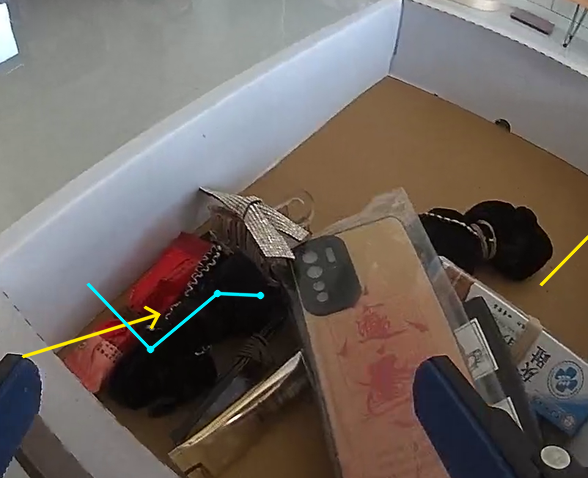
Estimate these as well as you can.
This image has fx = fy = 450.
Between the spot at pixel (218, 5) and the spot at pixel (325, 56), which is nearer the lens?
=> the spot at pixel (325, 56)
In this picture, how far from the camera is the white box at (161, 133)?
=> 23.2 cm
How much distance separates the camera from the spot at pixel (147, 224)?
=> 24.8 cm
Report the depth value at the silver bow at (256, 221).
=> 24.4 cm
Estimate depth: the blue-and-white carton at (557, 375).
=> 21.6 cm
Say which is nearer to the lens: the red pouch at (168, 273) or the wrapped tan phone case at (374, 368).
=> the wrapped tan phone case
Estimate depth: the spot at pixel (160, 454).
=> 20.2 cm
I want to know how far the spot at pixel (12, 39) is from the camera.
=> 176.4 cm
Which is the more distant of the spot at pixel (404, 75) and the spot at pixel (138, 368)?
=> the spot at pixel (404, 75)
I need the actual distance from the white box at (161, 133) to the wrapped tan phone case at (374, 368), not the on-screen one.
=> 16.3 cm
